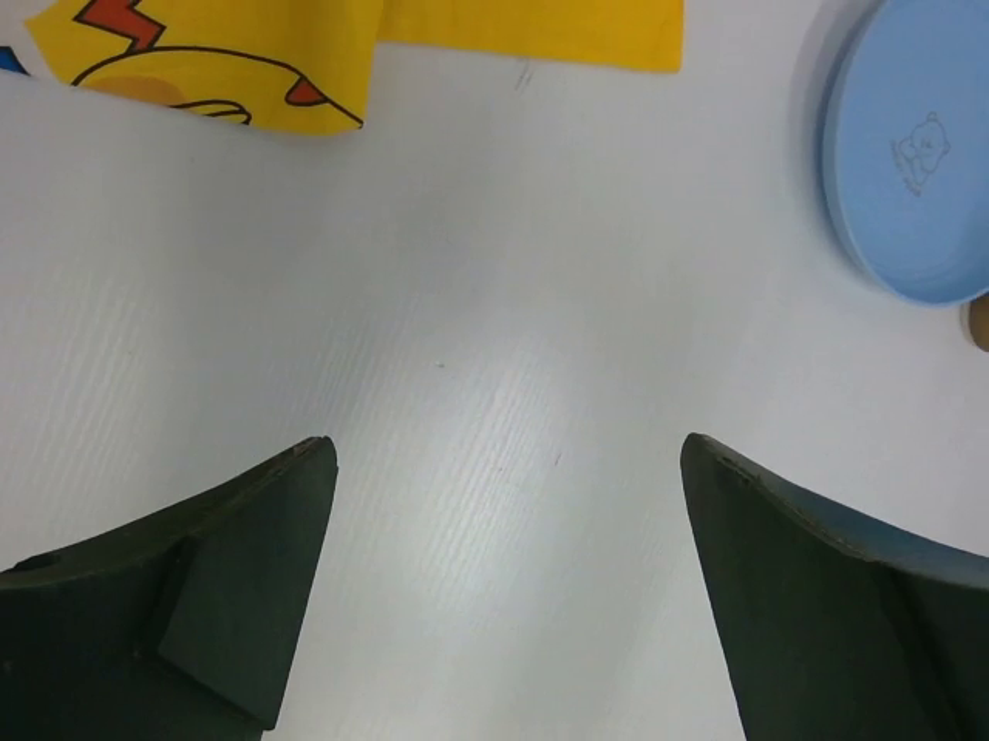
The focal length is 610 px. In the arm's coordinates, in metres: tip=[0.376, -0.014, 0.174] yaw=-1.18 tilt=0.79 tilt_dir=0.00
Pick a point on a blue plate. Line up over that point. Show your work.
Blue plate: at (904, 153)
Going straight down, the gripper lands at: (394, 366)
Offset right in the picture ≈ 0.320 m
Offset up in the picture ≈ 0.119 m
Picture right, in the arm's axes = (cos(yaw), sin(yaw)) = (cos(-1.18), sin(-1.18)) = (0.381, -0.925)
Picture up, in the arm's axes = (-sin(yaw), cos(yaw)) = (0.925, 0.381)
Move = offset right * picture right + offset up * picture up = 0.320 * (0.381, -0.925) + 0.119 * (0.925, 0.381) = (0.232, -0.251) m
Target = tip + move = (0.376, -0.014) + (0.232, -0.251) = (0.608, -0.265) m
Distance to move = sqrt(0.232^2 + (-0.251)^2) = 0.342 m
Already lined up (within 0.02 m)? 0.342 >= 0.02, so no
